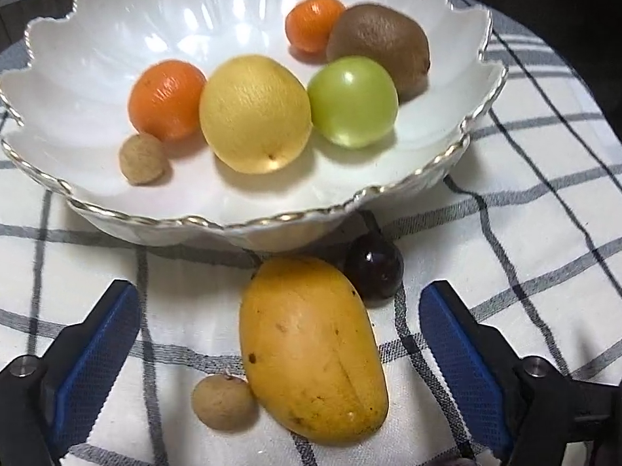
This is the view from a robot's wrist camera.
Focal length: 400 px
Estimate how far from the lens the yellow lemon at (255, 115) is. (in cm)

17.3 cm

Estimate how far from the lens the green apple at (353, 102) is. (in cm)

18.8 cm

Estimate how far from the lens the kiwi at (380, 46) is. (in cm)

21.0 cm

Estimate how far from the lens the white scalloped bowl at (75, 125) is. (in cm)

21.5 cm

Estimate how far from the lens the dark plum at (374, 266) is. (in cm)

15.8 cm

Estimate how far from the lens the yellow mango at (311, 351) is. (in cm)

12.3 cm

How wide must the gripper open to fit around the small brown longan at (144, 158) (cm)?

2.4 cm

